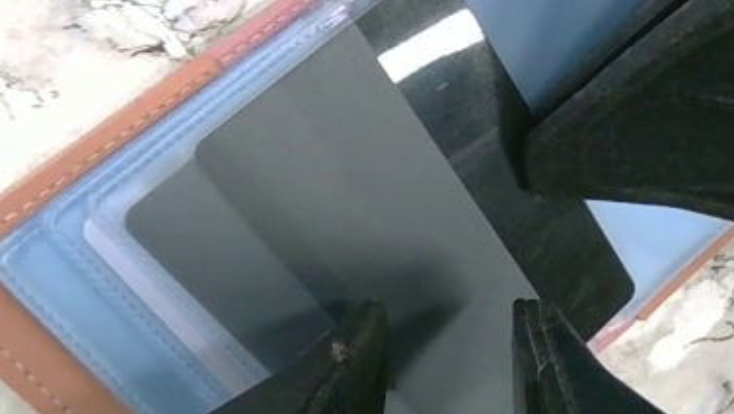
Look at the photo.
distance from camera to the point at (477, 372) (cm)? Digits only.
17
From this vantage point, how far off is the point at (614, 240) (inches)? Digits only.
7
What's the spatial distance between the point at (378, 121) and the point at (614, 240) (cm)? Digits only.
6
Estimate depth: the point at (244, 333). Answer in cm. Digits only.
15
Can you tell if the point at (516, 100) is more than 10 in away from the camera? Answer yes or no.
no
